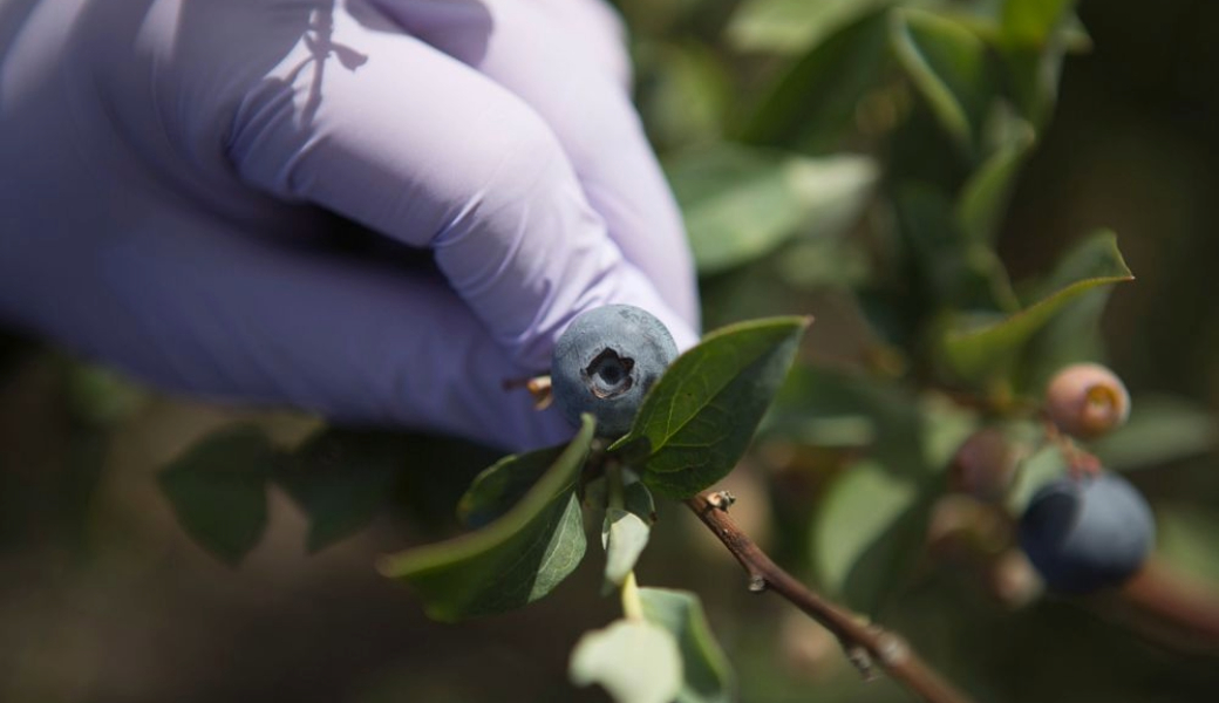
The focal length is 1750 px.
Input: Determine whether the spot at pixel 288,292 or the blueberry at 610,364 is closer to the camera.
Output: blueberry at 610,364
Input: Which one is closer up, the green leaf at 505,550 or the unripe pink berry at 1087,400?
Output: green leaf
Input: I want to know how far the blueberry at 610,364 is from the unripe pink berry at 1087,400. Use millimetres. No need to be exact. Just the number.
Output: 66
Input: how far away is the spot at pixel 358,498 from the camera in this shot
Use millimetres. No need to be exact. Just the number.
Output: 244
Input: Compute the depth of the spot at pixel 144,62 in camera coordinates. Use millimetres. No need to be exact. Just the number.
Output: 214
